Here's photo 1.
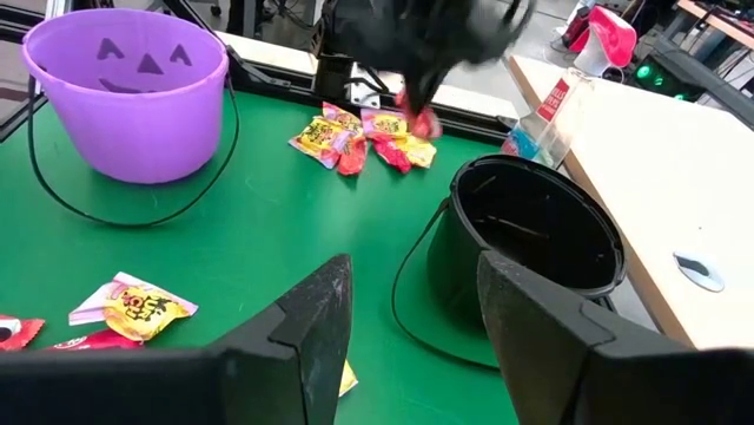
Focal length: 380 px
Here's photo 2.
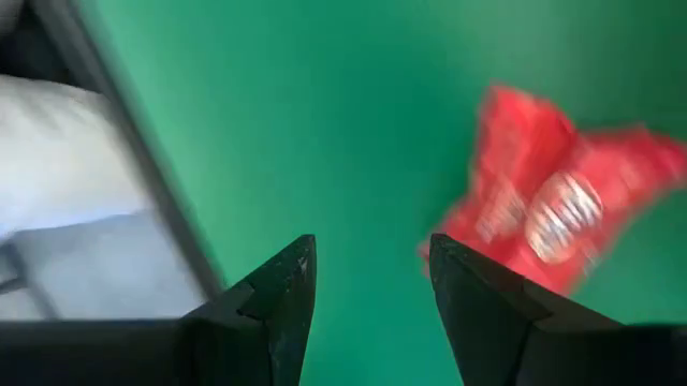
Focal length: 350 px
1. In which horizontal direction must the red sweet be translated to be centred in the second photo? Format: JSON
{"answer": "left"}
